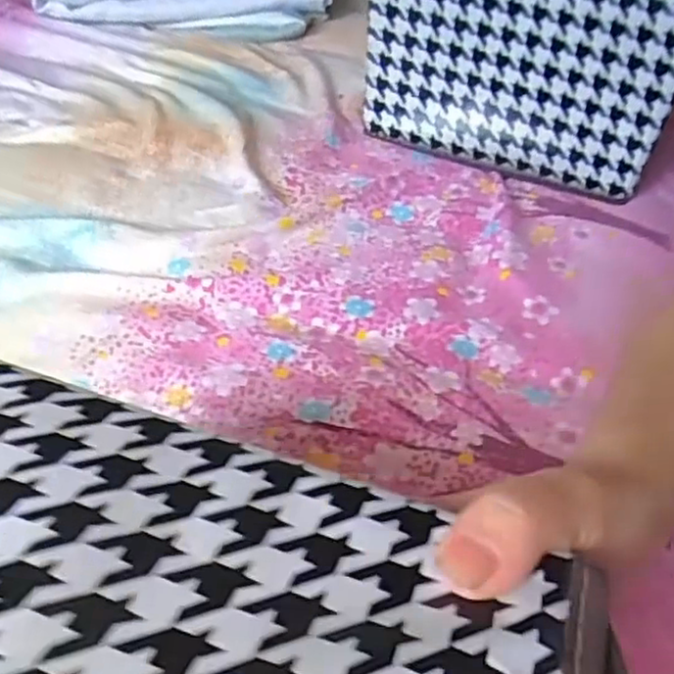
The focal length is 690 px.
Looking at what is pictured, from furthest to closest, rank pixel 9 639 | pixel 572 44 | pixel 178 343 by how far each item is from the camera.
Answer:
1. pixel 572 44
2. pixel 178 343
3. pixel 9 639

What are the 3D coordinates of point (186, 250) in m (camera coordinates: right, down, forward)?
(-0.112, -0.064, 0.519)

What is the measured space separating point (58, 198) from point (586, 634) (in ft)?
1.737

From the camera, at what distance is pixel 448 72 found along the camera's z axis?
62.2cm

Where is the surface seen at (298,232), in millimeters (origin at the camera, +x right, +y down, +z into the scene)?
(-31, -82, 553)

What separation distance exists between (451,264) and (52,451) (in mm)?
395

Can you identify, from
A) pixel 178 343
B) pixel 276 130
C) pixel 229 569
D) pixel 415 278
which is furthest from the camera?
pixel 276 130

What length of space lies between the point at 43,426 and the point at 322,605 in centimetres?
9.4

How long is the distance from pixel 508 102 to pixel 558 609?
1.732 feet

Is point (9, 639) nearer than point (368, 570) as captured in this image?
Yes

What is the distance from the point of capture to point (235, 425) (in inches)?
16.02

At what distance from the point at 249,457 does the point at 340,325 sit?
11.38 inches

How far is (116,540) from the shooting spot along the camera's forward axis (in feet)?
0.540

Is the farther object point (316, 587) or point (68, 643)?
point (316, 587)

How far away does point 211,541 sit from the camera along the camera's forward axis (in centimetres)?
17.0

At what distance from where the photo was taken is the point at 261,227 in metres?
0.541

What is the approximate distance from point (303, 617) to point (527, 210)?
0.507 m

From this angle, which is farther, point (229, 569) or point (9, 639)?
point (229, 569)

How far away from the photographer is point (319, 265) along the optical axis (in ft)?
1.713

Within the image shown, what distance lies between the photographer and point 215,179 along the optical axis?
1.978ft

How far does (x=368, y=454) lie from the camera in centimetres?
39.5

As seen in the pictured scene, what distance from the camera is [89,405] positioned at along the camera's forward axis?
20.5cm

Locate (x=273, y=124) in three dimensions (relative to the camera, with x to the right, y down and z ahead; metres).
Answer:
(-0.061, -0.204, 0.682)
